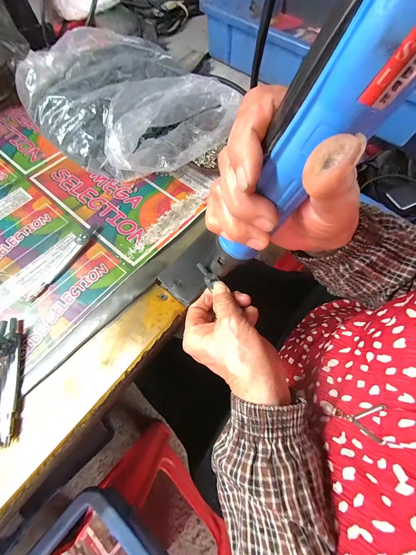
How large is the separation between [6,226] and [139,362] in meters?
0.245

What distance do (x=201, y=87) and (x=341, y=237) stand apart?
34.5 centimetres

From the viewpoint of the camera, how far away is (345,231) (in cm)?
17.6

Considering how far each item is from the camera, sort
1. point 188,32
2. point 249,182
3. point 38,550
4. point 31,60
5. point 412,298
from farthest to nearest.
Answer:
point 188,32, point 31,60, point 38,550, point 412,298, point 249,182

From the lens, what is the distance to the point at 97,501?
0.256 m

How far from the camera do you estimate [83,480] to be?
673 millimetres

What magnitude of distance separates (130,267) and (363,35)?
250 millimetres

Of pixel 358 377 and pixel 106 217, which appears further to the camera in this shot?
pixel 106 217

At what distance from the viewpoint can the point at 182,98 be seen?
0.357 meters

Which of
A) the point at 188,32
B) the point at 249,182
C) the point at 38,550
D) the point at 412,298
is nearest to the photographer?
the point at 249,182

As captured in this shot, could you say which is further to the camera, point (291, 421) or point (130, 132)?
point (130, 132)

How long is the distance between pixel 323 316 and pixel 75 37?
53.5 cm

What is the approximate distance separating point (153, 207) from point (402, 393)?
31.5 cm

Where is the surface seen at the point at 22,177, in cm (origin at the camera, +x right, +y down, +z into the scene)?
(-26.2, -14.2, 33.1)

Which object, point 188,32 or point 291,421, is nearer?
point 291,421

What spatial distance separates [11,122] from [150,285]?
0.382m

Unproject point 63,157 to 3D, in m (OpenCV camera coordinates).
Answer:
(-0.213, -0.176, 0.345)

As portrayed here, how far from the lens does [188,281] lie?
26.0 cm

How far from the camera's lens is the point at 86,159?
0.326 metres

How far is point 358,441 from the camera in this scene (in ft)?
0.601

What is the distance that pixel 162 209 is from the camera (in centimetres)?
31.3

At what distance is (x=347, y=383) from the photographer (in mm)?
215

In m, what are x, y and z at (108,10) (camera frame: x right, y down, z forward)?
(-0.206, -0.555, 0.487)
